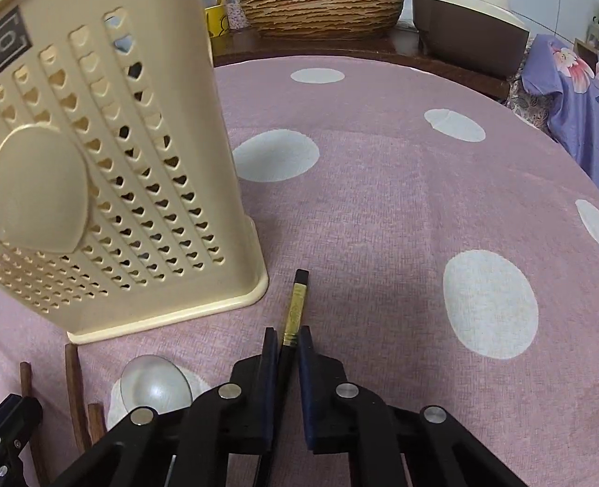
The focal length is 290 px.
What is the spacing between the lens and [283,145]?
22.6 centimetres

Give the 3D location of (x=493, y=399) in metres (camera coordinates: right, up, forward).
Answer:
(0.095, -0.072, 0.099)

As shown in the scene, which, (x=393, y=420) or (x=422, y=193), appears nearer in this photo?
(x=393, y=420)

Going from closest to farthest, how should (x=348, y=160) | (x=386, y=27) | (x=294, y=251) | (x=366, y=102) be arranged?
(x=294, y=251) < (x=348, y=160) < (x=366, y=102) < (x=386, y=27)

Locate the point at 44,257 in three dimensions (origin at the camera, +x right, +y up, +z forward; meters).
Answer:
(-0.096, -0.003, 0.076)

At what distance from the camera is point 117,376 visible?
0.380 feet

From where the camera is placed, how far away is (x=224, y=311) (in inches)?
5.44

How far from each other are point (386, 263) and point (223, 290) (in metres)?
0.086

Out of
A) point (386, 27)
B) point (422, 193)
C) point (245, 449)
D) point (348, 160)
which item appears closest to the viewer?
point (245, 449)

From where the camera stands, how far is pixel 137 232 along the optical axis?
0.283 feet

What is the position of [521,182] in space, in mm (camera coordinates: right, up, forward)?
(195, 57, 192)

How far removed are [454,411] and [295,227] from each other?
132 mm

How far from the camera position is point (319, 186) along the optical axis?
0.191m

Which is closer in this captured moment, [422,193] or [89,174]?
[89,174]

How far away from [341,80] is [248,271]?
0.997ft

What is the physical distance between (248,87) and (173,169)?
1.017 ft

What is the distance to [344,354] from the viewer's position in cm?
12.2

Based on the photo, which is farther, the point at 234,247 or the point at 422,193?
the point at 422,193

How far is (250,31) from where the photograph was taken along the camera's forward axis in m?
0.639

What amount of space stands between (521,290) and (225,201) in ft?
0.553

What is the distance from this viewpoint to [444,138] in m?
0.229

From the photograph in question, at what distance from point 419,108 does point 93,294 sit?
327 mm

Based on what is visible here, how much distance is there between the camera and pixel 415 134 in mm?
232
